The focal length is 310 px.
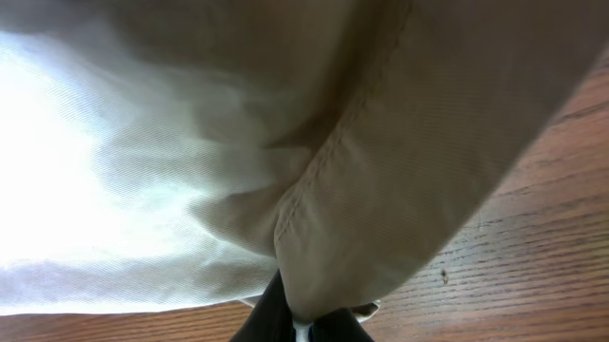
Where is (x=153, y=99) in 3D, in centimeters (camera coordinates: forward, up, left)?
(8.0, 1.8, 3.9)

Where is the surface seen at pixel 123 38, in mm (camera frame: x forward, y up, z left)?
(69, 30, 40)

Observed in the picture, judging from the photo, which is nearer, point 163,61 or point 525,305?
point 163,61

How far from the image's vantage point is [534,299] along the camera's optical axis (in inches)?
4.38

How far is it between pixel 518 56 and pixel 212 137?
0.07m

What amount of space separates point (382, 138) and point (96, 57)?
72 mm

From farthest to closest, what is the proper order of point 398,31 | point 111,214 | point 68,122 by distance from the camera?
point 111,214, point 68,122, point 398,31

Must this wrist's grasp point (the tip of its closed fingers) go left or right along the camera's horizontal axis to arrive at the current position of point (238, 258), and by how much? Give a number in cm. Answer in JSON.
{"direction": "left", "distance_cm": 2.3}

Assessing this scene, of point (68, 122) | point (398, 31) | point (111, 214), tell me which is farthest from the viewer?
point (111, 214)

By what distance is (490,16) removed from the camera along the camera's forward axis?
60mm

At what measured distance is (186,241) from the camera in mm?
113

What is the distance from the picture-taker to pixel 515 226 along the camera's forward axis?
9.2cm

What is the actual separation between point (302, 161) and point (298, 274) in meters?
0.03

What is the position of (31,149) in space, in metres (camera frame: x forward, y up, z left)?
(0.094, 0.006, 0.083)

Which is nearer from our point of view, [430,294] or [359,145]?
[359,145]

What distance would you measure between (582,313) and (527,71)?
0.10m

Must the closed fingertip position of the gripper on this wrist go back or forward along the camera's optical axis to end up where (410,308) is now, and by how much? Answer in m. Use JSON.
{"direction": "forward", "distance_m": 0.030}

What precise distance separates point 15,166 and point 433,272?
14.6 cm

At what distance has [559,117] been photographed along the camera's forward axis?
0.07m

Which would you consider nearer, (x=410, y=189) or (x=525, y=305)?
(x=410, y=189)

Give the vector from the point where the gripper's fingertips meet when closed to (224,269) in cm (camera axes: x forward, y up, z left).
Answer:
(2.4, -0.4, 3.0)

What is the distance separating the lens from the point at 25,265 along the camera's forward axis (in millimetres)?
135

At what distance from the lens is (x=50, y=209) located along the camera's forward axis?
112 millimetres

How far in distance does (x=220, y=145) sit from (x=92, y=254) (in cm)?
8.4

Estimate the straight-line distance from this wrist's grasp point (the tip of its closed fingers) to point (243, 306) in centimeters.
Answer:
6.2

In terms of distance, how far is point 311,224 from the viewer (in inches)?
3.59

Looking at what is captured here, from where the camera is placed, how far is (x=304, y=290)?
0.247 ft
